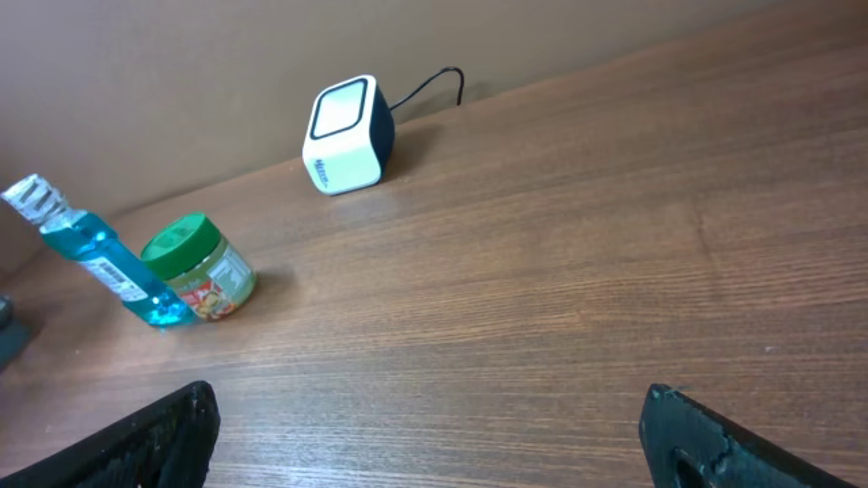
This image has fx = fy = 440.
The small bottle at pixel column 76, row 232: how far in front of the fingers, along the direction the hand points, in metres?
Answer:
0.271m or so.
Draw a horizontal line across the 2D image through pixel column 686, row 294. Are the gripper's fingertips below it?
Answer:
Yes.
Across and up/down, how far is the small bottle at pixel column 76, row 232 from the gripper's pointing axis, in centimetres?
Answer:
Move the gripper 30.6cm left and 7.6cm down.
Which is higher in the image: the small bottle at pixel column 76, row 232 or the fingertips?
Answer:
The small bottle at pixel column 76, row 232 is higher in the image.
